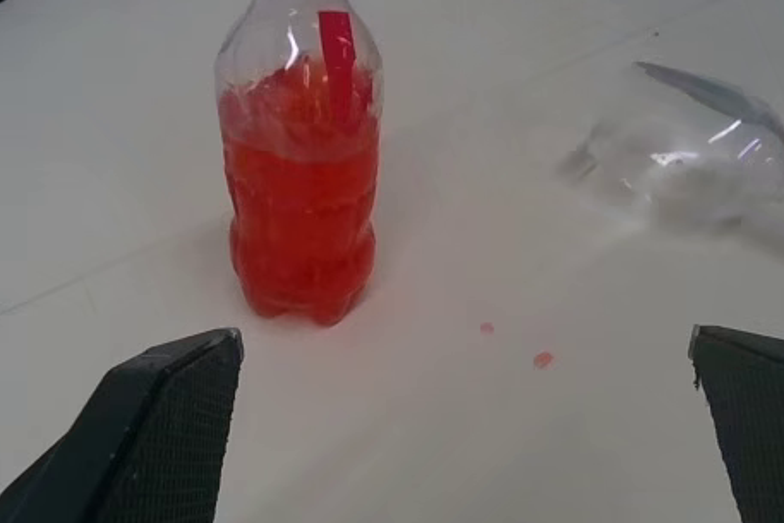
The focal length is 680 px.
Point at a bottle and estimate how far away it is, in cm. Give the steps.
Location: (299, 60)
Edge pixels: (218, 101), (381, 101)
Span in pixels = 381 - 218 = 163 px
Physical span ≈ 5.5 cm
Depth = focal length · physical span / span in pixels = 680 · 5.5 / 163 = 22.9 cm
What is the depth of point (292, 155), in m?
0.221
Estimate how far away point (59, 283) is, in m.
0.284
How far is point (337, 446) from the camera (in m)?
0.241
